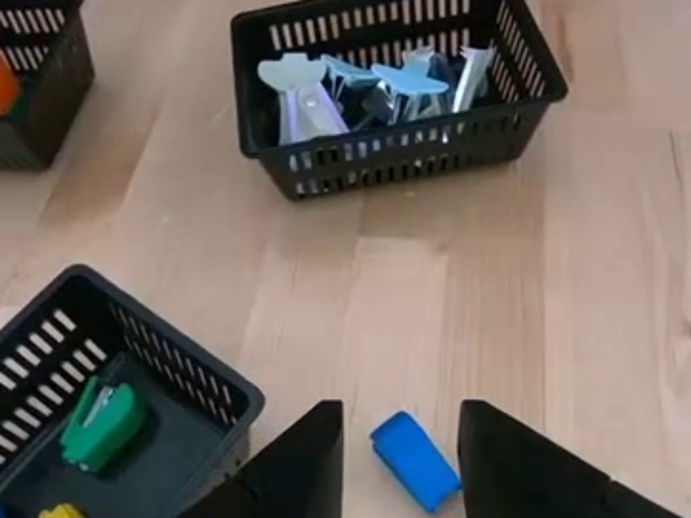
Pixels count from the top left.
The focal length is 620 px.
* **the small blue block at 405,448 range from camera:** 246 millimetres.
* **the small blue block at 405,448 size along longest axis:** 38 millimetres.
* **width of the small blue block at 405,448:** 19 millimetres.
